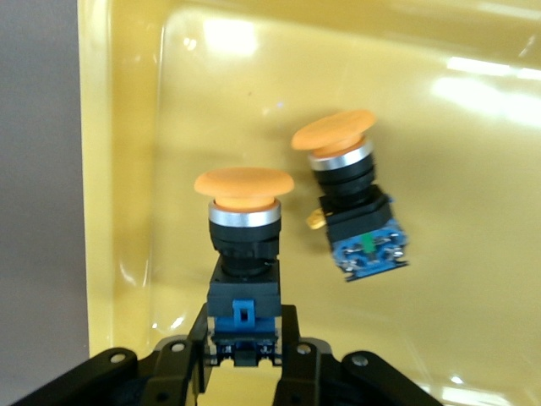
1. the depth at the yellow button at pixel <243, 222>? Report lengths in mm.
133 mm
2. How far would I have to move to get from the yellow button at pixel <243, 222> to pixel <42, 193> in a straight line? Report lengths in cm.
13.7 cm
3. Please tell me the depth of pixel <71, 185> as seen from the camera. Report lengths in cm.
18.9 cm
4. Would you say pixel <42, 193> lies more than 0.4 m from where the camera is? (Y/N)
N
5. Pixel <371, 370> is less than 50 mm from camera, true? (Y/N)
N
